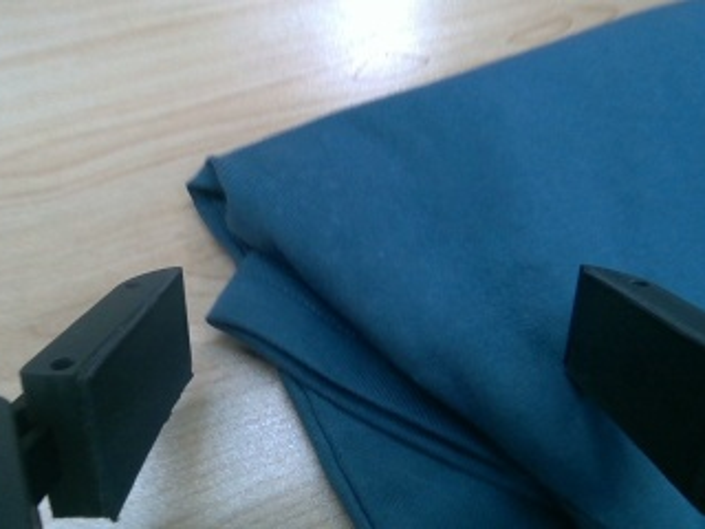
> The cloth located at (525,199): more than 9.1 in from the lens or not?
No.
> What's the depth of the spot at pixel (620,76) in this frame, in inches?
6.2 in.
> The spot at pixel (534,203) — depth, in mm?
128 mm.
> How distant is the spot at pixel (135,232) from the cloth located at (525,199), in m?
0.107 m.
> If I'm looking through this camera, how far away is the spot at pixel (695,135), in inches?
6.0 in.
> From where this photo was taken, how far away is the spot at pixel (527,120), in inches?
5.6 in.
